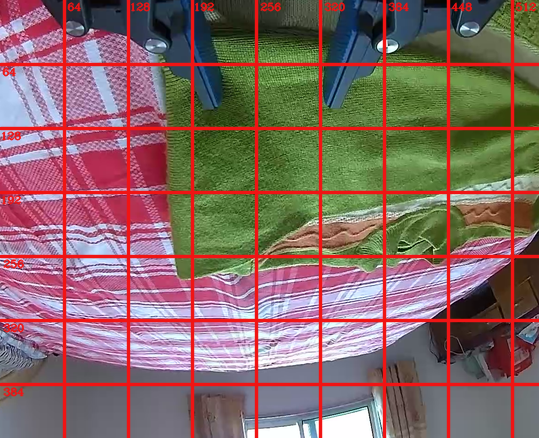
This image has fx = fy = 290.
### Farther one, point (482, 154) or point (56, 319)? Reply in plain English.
Point (56, 319), it's more distant.

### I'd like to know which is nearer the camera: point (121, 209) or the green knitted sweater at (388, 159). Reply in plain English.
It looks like the green knitted sweater at (388, 159) is nearer.

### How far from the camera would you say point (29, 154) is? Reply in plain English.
Somewhere near 13.2 cm.

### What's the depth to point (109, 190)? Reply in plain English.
It's roughly 16.9 cm from the lens.

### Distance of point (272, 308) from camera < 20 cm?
no

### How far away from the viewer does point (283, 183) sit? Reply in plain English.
Maybe 16.0 cm.

